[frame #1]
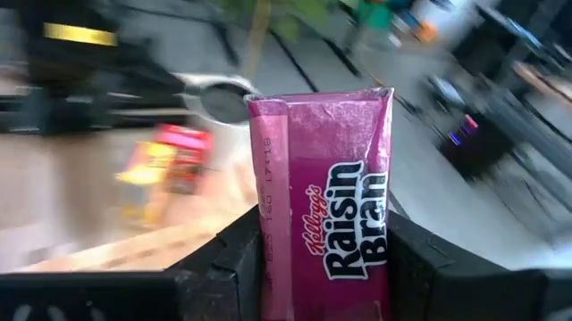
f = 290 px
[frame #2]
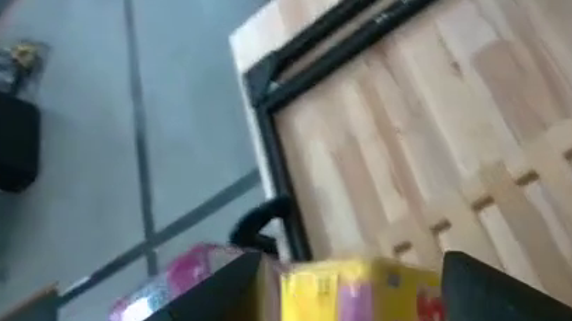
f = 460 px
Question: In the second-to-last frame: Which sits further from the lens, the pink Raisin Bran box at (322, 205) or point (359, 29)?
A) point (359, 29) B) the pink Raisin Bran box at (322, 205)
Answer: A) point (359, 29)

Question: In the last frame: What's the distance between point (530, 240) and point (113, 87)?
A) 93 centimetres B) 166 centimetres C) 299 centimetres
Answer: C) 299 centimetres

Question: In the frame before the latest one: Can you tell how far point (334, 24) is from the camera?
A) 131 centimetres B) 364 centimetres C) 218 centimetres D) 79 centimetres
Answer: B) 364 centimetres

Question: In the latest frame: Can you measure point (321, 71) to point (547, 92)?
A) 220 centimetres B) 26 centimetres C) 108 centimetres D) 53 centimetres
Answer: B) 26 centimetres

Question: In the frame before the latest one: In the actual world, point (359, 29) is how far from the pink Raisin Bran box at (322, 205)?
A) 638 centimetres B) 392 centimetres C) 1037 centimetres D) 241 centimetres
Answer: B) 392 centimetres

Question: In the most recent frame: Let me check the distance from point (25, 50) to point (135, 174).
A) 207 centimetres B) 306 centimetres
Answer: A) 207 centimetres

